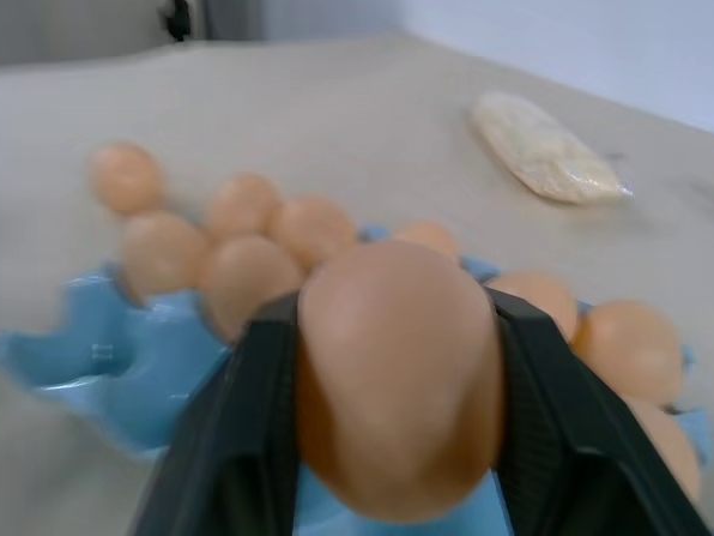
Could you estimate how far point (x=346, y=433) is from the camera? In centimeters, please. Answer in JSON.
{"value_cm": 7.0}
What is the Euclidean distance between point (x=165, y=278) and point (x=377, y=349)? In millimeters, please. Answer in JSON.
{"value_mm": 155}
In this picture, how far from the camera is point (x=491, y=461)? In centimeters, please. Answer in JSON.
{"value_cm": 7.4}
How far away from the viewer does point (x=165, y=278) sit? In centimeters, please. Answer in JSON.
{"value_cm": 19.9}
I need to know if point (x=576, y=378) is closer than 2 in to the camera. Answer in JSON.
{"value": false}
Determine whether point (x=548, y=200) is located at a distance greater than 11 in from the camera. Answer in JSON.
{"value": true}
